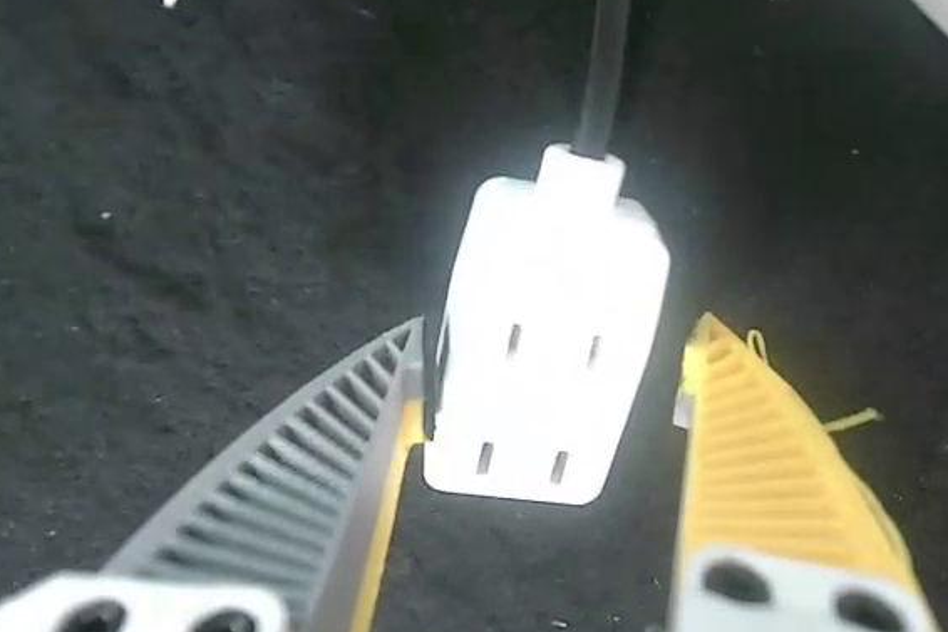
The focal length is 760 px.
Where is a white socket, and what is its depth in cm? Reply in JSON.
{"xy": [550, 265], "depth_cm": 10.9}
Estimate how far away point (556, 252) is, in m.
0.109
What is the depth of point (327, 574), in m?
0.080
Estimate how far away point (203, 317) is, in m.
0.128
